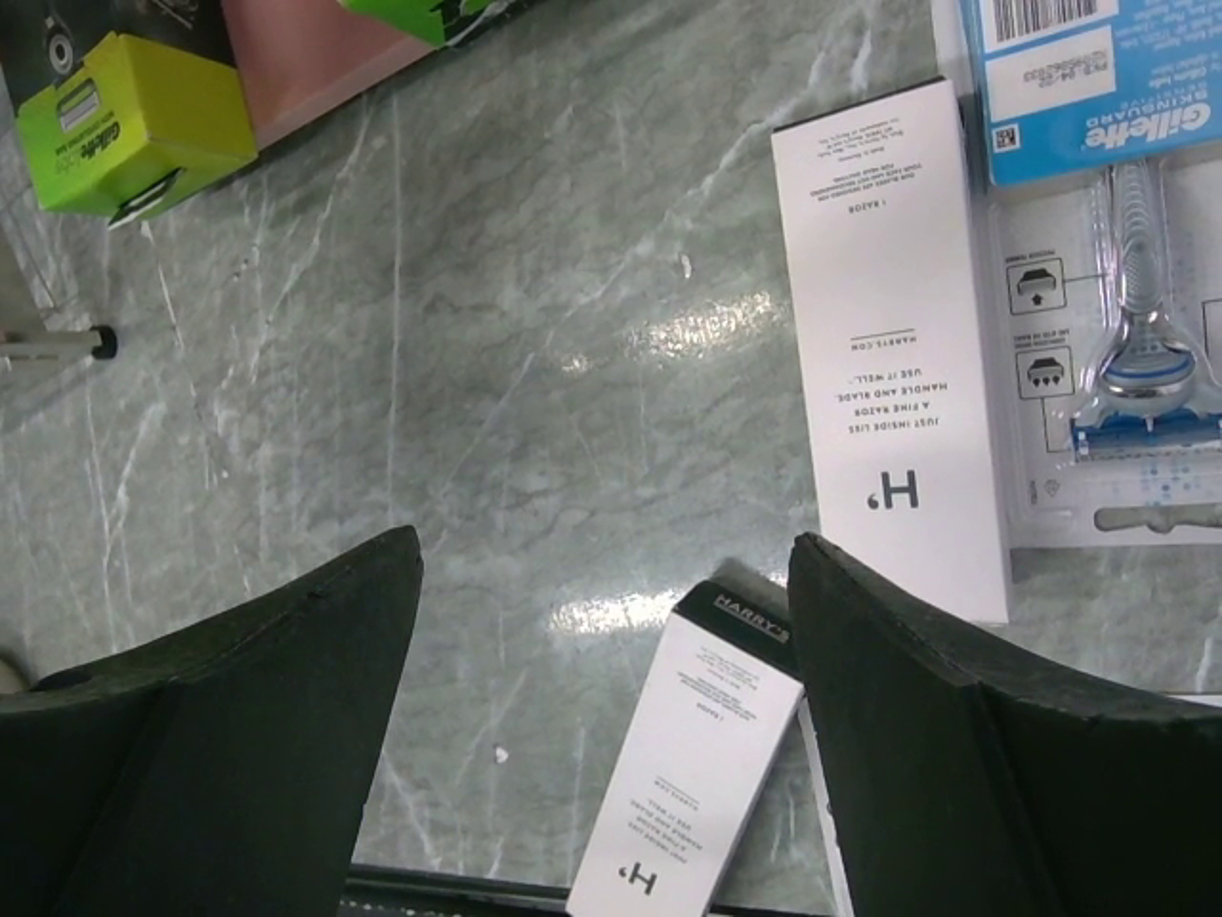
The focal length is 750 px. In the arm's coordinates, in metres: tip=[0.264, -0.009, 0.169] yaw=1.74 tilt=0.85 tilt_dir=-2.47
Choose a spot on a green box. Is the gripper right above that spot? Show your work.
Green box: at (123, 106)
Where the gripper would land: (816, 446)
Error right in the image ≈ -0.282 m
Error up in the image ≈ 0.141 m
Image right, in the arm's axes = (cos(yaw), sin(yaw)) = (cos(1.74), sin(1.74)) = (-0.168, 0.986)
Image up, in the arm's axes = (-sin(yaw), cos(yaw)) = (-0.986, -0.168)
Move = error right × image right + error up × image up = -0.282 × (-0.168, 0.986) + 0.141 × (-0.986, -0.168) = (-0.092, -0.302) m
Target = tip + move = (0.264, -0.009) + (-0.092, -0.302) = (0.172, -0.311) m
Length of the move = √((-0.092)² + (-0.302)²) = 0.316 m
Lined up (within 0.02 m)? 0.316 ≥ 0.02, so no
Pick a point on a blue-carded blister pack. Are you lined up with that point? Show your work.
Blue-carded blister pack: at (1117, 191)
Where the gripper would land: (816, 446)
Error right in the image ≈ 0.090 m
Error up in the image ≈ 0.084 m
Image right, in the arm's axes = (cos(yaw), sin(yaw)) = (cos(1.74), sin(1.74)) = (-0.168, 0.986)
Image up, in the arm's axes = (-sin(yaw), cos(yaw)) = (-0.986, -0.168)
Move = error right × image right + error up × image up = 0.090 × (-0.168, 0.986) + 0.084 × (-0.986, -0.168) = (-0.098, 0.075) m
Target = tip + move = (0.264, -0.009) + (-0.098, 0.075) = (0.166, 0.066) m
Length of the move = √((-0.098)² + 0.075²) = 0.123 m
Lined up (within 0.02 m)? 0.123 ≥ 0.02, so no
